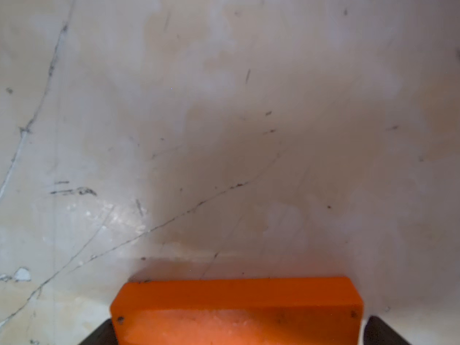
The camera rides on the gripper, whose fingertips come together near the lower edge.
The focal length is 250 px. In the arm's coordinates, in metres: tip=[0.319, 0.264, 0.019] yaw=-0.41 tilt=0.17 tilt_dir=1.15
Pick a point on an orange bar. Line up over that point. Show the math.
Orange bar: pixel (259, 321)
Where the gripper would land: (235, 337)
Offset right in the image ≈ 0.008 m
Offset up in the image ≈ 0.011 m
Image right, in the arm's axes = (cos(yaw), sin(yaw)) = (cos(-0.41), sin(-0.41)) = (0.917, -0.399)
Image up, in the arm's axes = (-sin(yaw), cos(yaw)) = (0.399, 0.917)
Move = offset right × image right + offset up × image up = 0.008 × (0.917, -0.399) + 0.011 × (0.399, 0.917) = (0.012, 0.007) m
Target = tip + move = (0.319, 0.264) + (0.012, 0.007) = (0.331, 0.271) m
Distance to move = √(0.012² + 0.007²) = 0.014 m
Already lined up (within 0.02 m)? 0.014 < 0.02, so yes
